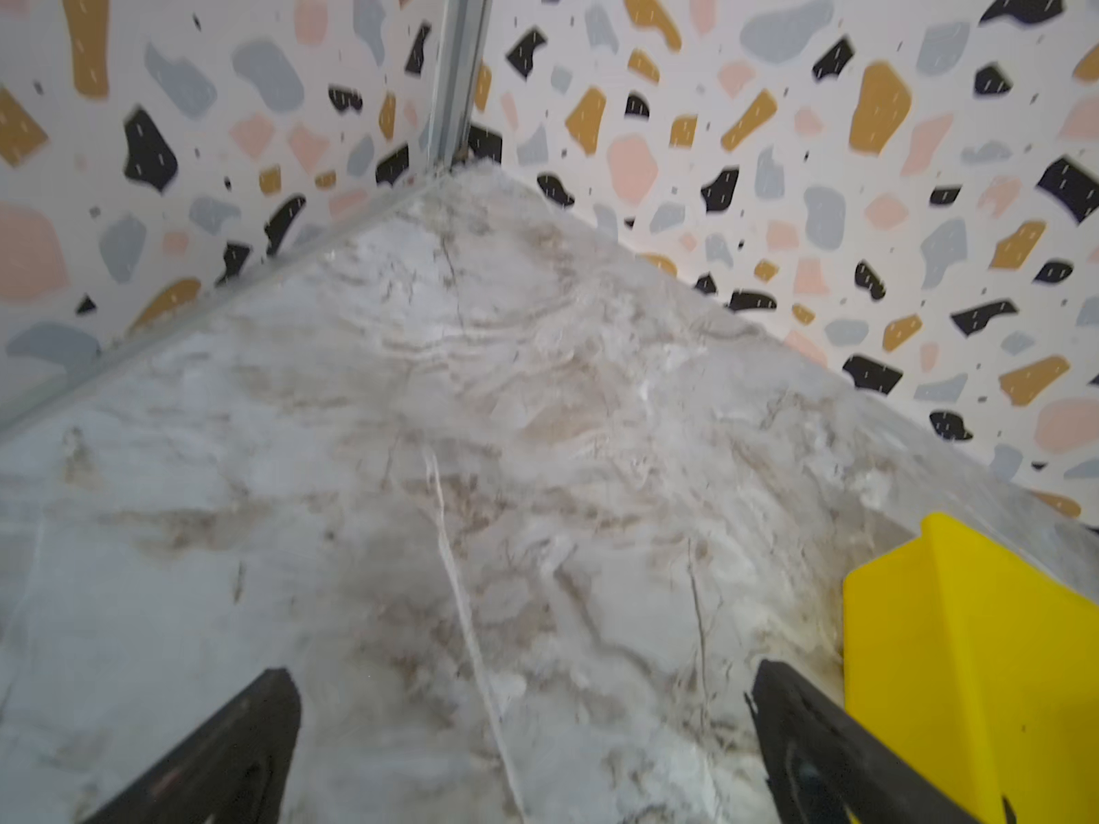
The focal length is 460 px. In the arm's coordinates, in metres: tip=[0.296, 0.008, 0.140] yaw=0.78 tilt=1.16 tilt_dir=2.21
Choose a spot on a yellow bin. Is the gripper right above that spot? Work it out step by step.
Yellow bin: at (1032, 705)
Where the gripper would land: (425, 764)
Offset right in the picture ~ 0.392 m
Offset up in the picture ~ 0.035 m
Picture right, in the arm's axes = (cos(yaw), sin(yaw)) = (cos(0.78), sin(0.78)) = (0.711, 0.703)
Picture up, in the arm's axes = (-sin(yaw), cos(yaw)) = (-0.703, 0.711)
Move = offset right * picture right + offset up * picture up = 0.392 * (0.711, 0.703) + 0.035 * (-0.703, 0.711) = (0.254, 0.300) m
New position = tip + move = (0.296, 0.008) + (0.254, 0.300) = (0.550, 0.308) m
Length of the move = sqrt(0.254**2 + 0.300**2) = 0.393 m
Lined up (within 0.02 m)? 0.393 >= 0.02, so no
